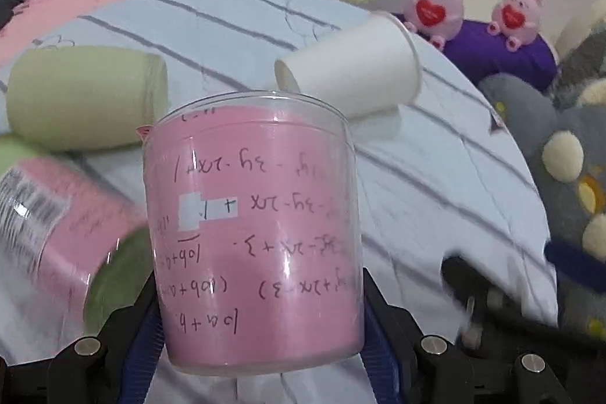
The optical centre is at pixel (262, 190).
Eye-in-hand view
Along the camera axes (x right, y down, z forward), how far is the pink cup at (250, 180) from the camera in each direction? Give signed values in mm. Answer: (-1, -1, 81)
